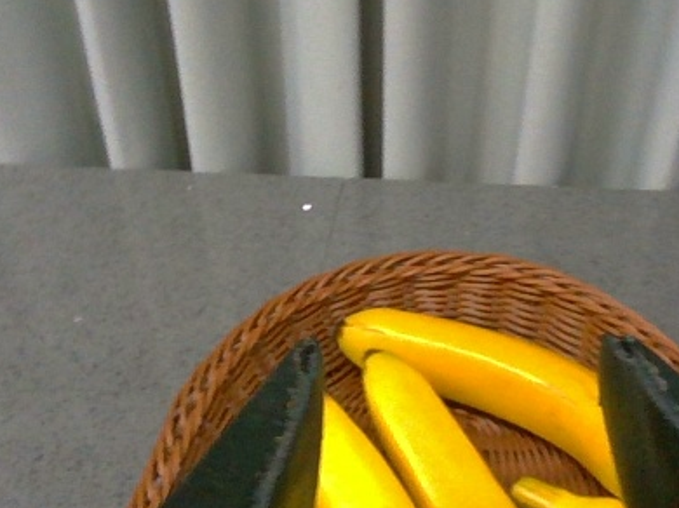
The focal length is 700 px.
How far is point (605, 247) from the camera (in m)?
0.541
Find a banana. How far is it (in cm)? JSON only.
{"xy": [497, 373], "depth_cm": 35.7}
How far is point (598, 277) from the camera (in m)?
0.507
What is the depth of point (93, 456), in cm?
36.7
